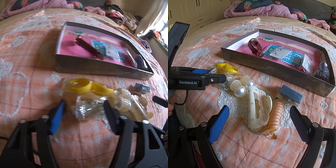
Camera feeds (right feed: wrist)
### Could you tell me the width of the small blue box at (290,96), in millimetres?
25

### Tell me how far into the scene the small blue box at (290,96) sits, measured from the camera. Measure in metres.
0.139

